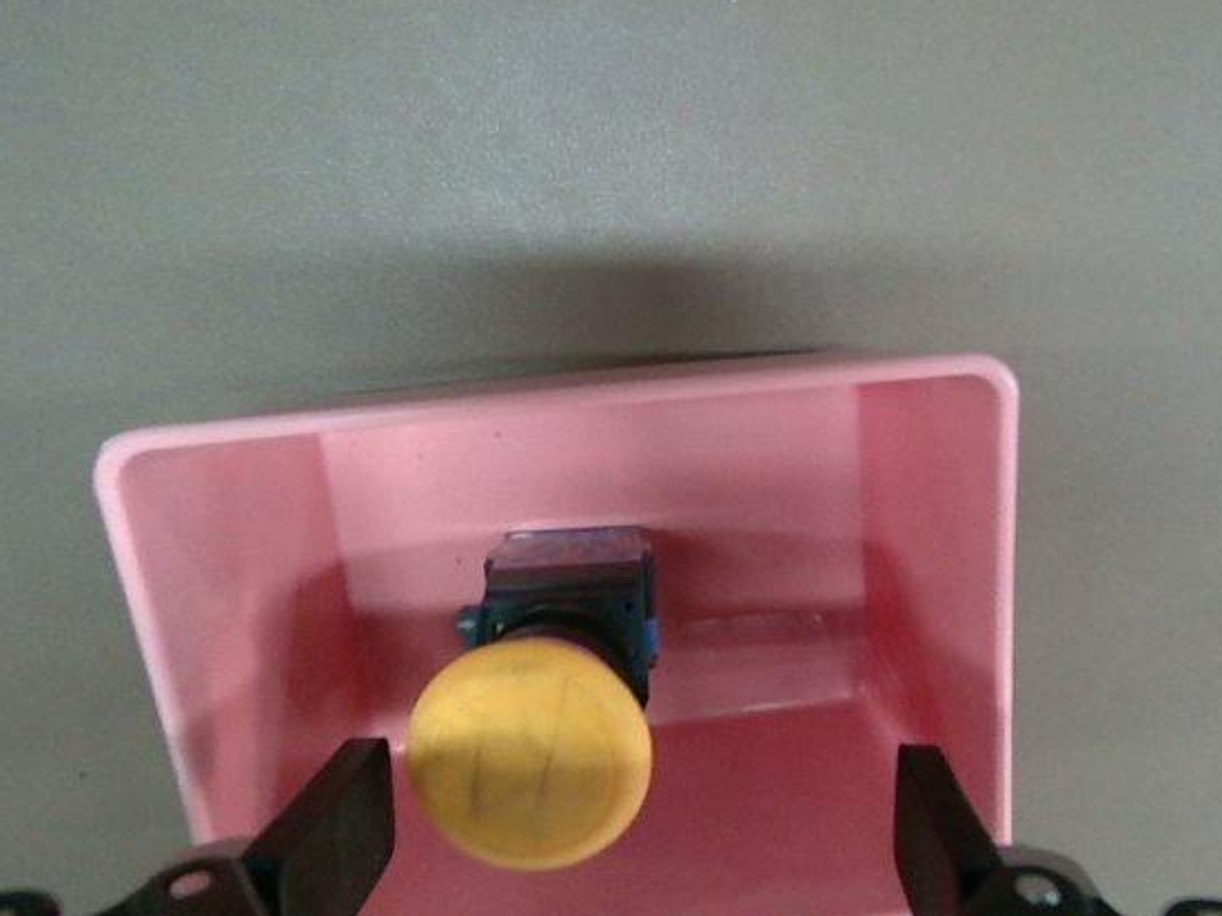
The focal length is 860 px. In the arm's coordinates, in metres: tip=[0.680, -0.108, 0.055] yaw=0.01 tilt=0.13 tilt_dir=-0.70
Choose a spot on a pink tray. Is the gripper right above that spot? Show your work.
Pink tray: pixel (823, 500)
Where the gripper would land: (642, 643)
Gap right in the image ≈ 0.046 m
Gap up in the image ≈ 0.036 m
Image right, in the arm's axes = (cos(yaw), sin(yaw)) = (cos(0.01), sin(0.01)) = (1.000, 0.010)
Image up, in the arm's axes = (-sin(yaw), cos(yaw)) = (-0.010, 1.000)
Move = gap right × image right + gap up × image up = 0.046 × (1.000, 0.010) + 0.036 × (-0.010, 1.000) = (0.046, 0.036) m
New position = tip + move = (0.680, -0.108) + (0.046, 0.036) = (0.726, -0.072) m
Distance to move = √(0.046² + 0.036²) = 0.058 m
Lined up (within 0.02 m)? 0.058 ≥ 0.02, so no
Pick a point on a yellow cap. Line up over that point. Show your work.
Yellow cap: pixel (528, 737)
Where the gripper would land: (642, 643)
Gap right in the image ≈ -0.020 m
Gap up in the image ≈ 0.021 m, ignoring height (the point only appears below the landing spot because of the viewpoint)
Image right, in the arm's axes = (cos(yaw), sin(yaw)) = (cos(0.01), sin(0.01)) = (1.000, 0.010)
Image up, in the arm's axes = (-sin(yaw), cos(yaw)) = (-0.010, 1.000)
Move = gap right × image right + gap up × image up = -0.020 × (1.000, 0.010) + 0.021 × (-0.010, 1.000) = (-0.020, 0.021) m
New position = tip + move = (0.680, -0.108) + (-0.020, 0.021) = (0.660, -0.087) m
Distance to move = √((-0.020)² + 0.021²) = 0.029 m
Lined up already (within 0.02 m)? 0.029 ≥ 0.02, so no
